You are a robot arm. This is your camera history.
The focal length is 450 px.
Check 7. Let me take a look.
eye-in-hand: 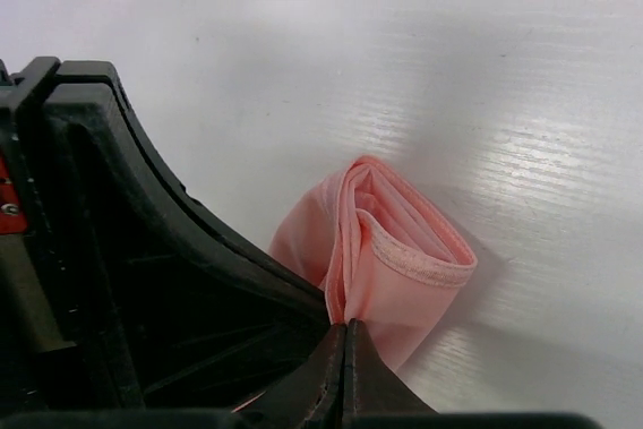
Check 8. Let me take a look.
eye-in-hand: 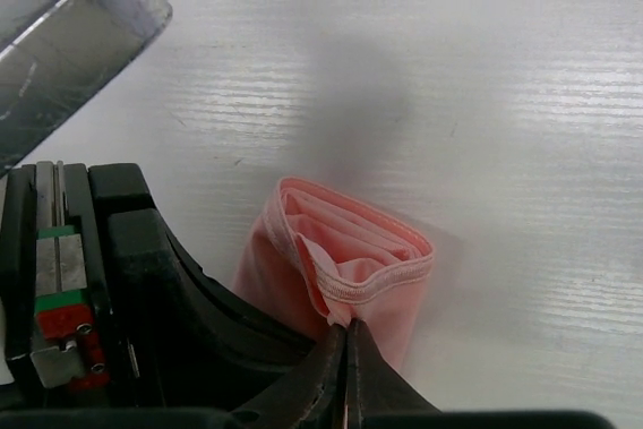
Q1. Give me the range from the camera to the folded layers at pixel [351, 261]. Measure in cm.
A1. 16 cm

